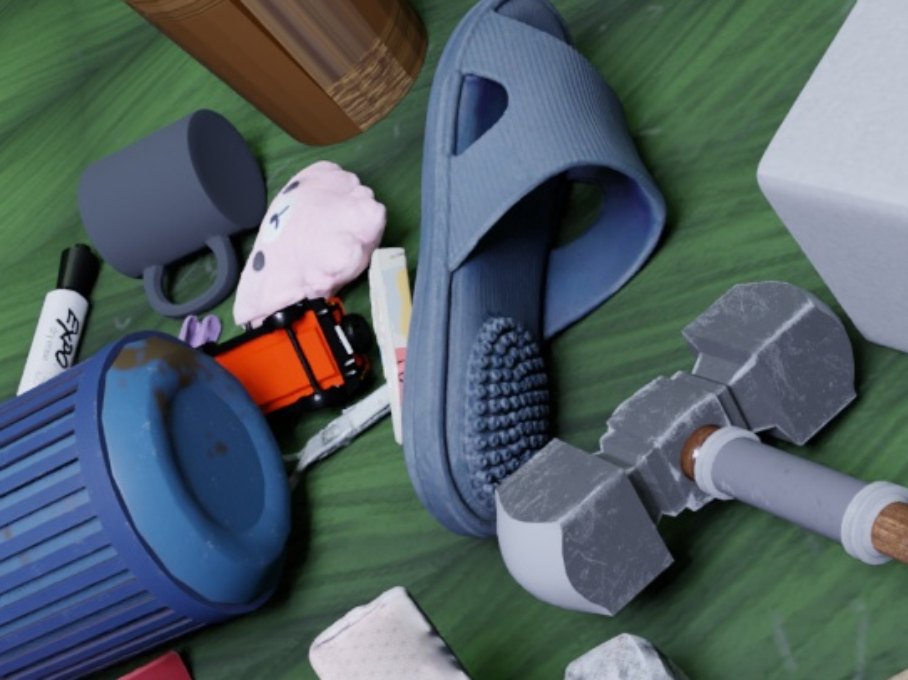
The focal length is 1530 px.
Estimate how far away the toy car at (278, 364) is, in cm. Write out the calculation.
Opposite edges: (244, 387), (371, 328)
Real span ~ 6.7 cm
Span in the image = sqrt((371 - 244)**2 + (387 - 328)**2) = 140 px
Depth = focal length * real span / span in the image = 1530 * 6.7 / 140 = 73.2 cm
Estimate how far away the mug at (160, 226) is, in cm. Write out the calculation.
Opposite edges: (91, 246), (259, 160)
Real span ~ 10.4 cm
Span in the image = sqrt((259 - 91)**2 + (246 - 160)**2) = 189 px
Depth = focal length * real span / span in the image = 1530 * 10.4 / 189 = 84.2 cm
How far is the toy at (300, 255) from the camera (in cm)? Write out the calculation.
Opposite edges: (338, 164), (248, 329)
Real span ~ 9.3 cm
Span in the image = sqrt((338 - 248)**2 + (329 - 164)**2) = 188 px
Depth = focal length * real span / span in the image = 1530 * 9.3 / 188 = 75.7 cm
